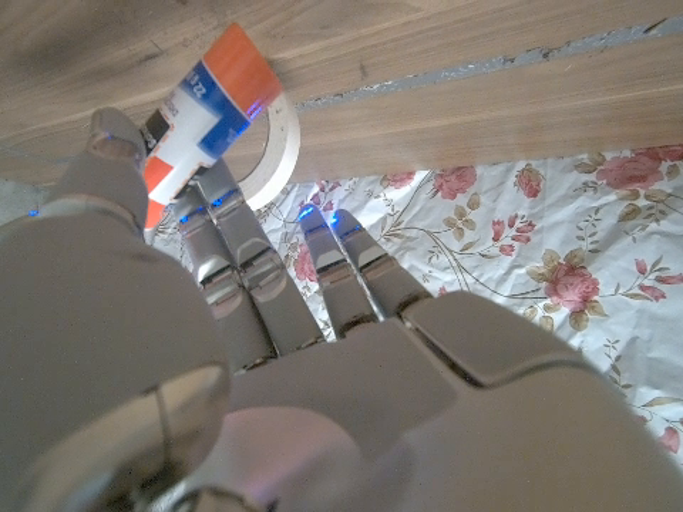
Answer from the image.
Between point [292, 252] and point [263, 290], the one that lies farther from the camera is point [292, 252].
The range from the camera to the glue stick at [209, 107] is 111 mm.
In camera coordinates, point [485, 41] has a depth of 252 mm.
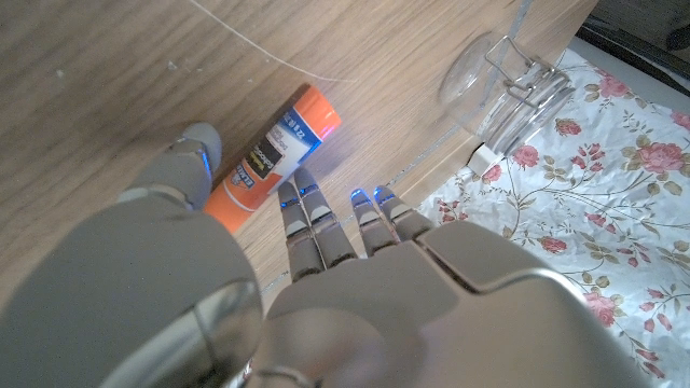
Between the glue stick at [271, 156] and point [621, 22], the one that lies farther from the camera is point [621, 22].
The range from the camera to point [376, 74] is 179 mm.
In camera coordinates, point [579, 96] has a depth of 517 mm.
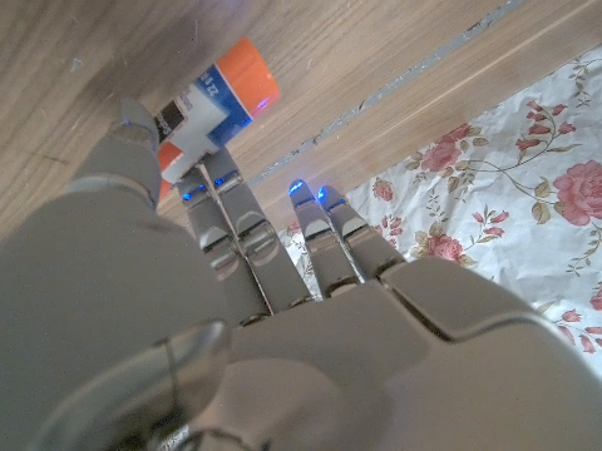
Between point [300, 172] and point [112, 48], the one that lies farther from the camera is point [300, 172].
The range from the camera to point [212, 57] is 172 mm.
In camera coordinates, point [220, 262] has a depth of 114 mm.
